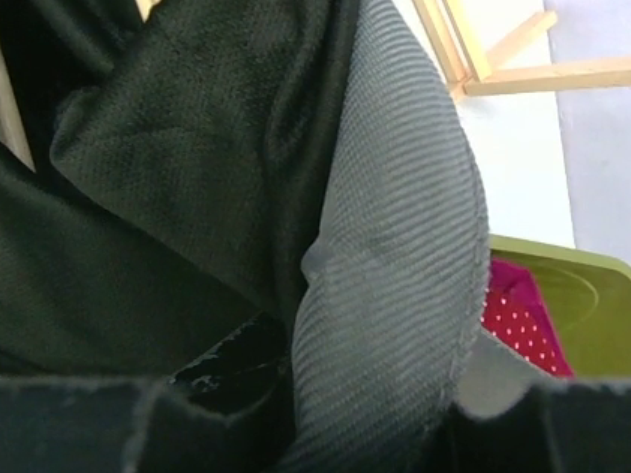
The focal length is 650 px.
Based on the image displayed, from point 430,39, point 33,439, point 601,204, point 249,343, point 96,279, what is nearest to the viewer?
point 33,439

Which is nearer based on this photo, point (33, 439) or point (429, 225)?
point (33, 439)

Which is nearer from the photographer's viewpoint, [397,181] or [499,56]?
[397,181]

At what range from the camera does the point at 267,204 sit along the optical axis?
0.081 metres

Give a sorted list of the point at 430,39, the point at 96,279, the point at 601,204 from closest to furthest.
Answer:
the point at 96,279, the point at 430,39, the point at 601,204

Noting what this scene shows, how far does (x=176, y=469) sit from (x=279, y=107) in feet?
0.151

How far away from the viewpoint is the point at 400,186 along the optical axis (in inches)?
2.69

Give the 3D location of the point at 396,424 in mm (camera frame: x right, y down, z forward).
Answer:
(8, 19, 65)

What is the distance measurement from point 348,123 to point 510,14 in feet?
1.929

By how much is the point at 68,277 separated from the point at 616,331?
476 mm

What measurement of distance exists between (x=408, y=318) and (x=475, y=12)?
0.567 metres

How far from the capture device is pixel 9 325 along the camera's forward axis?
0.129 m

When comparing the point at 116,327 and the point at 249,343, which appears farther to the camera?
the point at 116,327

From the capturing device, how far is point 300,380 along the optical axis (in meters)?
0.075

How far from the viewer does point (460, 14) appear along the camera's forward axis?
19.89 inches

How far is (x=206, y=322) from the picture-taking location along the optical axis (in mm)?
125

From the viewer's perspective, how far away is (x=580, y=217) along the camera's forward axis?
67.6 cm

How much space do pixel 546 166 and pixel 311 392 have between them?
24.93 inches

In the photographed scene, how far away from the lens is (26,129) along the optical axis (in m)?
0.136

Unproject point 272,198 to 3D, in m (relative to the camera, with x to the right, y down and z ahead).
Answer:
(-0.005, -0.005, 0.080)

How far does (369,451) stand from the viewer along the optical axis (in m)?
0.064

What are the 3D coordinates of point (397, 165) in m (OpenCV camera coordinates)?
(0.009, -0.008, 0.069)

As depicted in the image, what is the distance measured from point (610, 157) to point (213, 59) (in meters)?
0.626
